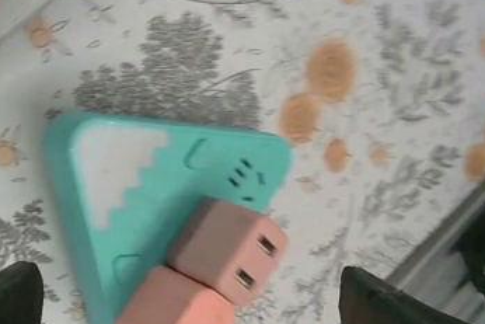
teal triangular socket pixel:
108,169
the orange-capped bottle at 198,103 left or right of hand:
No orange-capped bottle visible
